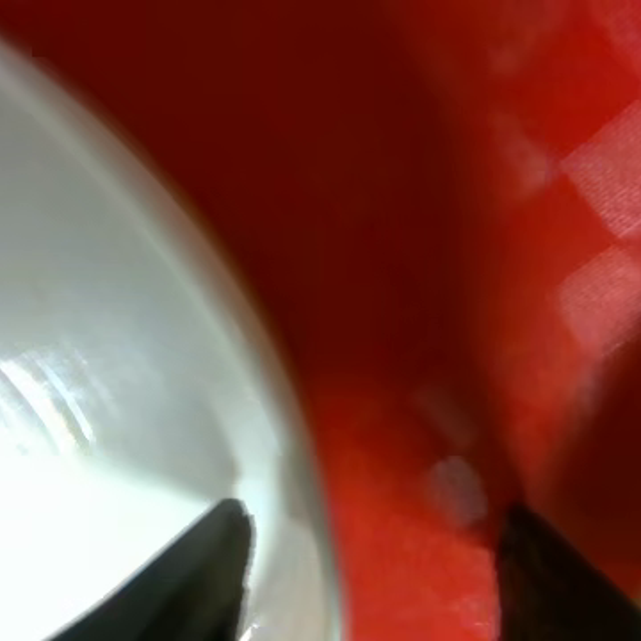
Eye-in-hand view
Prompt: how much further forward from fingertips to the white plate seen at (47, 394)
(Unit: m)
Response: 0.013 m.

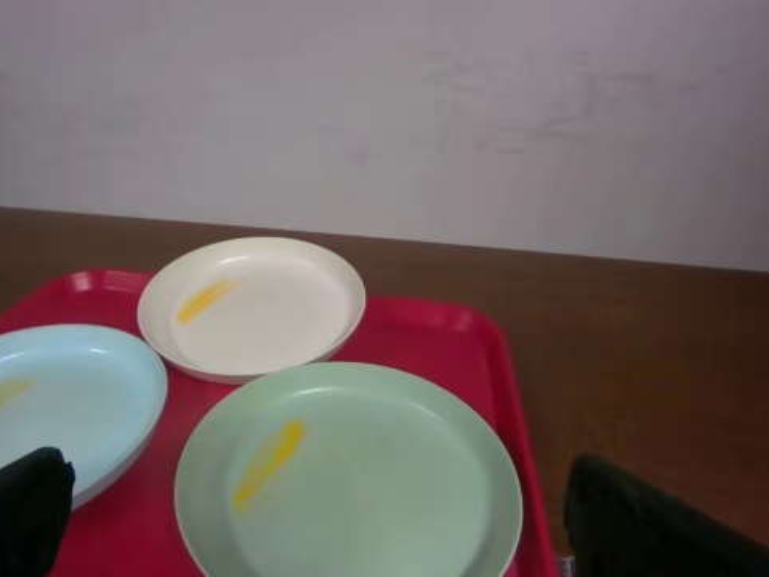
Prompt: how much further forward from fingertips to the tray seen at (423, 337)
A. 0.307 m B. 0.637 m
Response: A

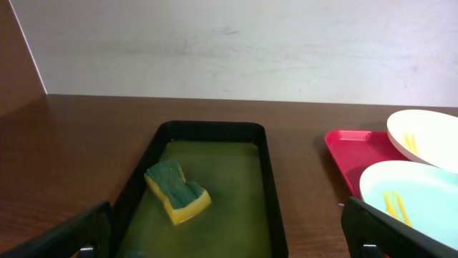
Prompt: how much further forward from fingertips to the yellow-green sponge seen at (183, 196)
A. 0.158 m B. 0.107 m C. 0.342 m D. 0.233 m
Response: A

